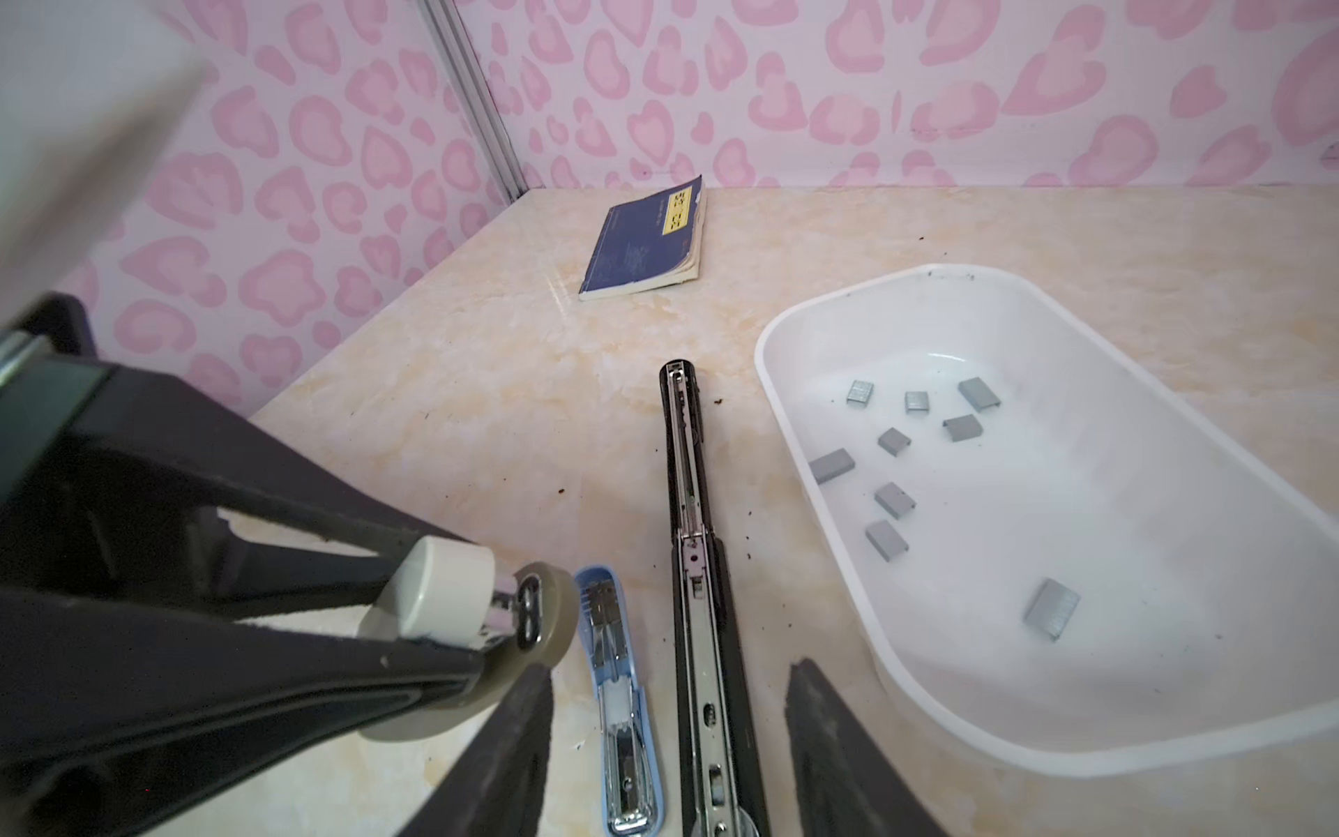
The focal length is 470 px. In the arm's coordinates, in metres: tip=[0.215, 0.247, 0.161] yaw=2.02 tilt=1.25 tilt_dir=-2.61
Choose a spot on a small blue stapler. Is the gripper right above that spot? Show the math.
Small blue stapler: at (615, 681)
Going straight down, the gripper lands at: (742, 791)
Gap right in the picture ≈ -0.059 m
Gap up in the picture ≈ 0.045 m
Picture right, in the arm's axes = (cos(yaw), sin(yaw)) = (cos(2.02), sin(2.02)) = (-0.434, 0.901)
Picture up, in the arm's axes = (-sin(yaw), cos(yaw)) = (-0.901, -0.434)
Move = gap right × picture right + gap up × picture up = -0.059 × (-0.434, 0.901) + 0.045 × (-0.901, -0.434) = (-0.015, -0.073) m
Target = tip + move = (0.215, 0.247) + (-0.015, -0.073) = (0.200, 0.174) m
Length of the move = √((-0.015)² + (-0.073)²) = 0.075 m
Lined up (within 0.02 m)? 0.075 ≥ 0.02, so no
